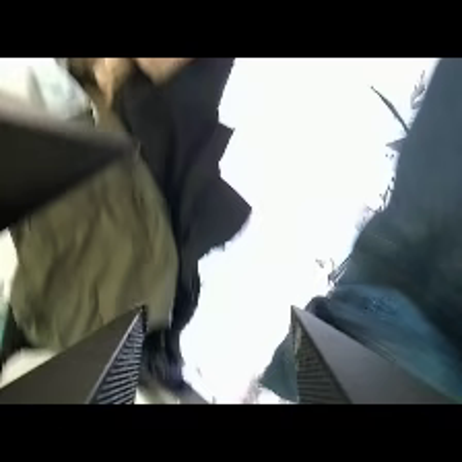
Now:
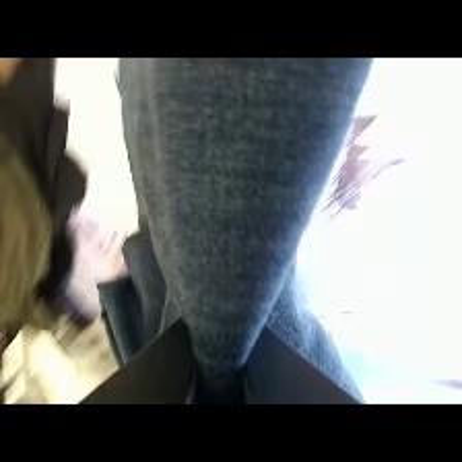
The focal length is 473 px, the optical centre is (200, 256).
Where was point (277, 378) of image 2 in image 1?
on the gripper
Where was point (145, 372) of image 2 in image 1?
on the gripper
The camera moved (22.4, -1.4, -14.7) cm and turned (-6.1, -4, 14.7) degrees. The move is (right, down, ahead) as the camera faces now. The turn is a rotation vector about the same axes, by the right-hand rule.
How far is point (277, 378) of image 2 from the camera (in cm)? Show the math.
Same point in image 1: it moves with the camera, so can't triangulate
Depth: about 11.1 cm
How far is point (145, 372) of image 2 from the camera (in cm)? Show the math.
Same point in image 1: it moves with the camera, so can't triangulate
Depth: about 11.2 cm
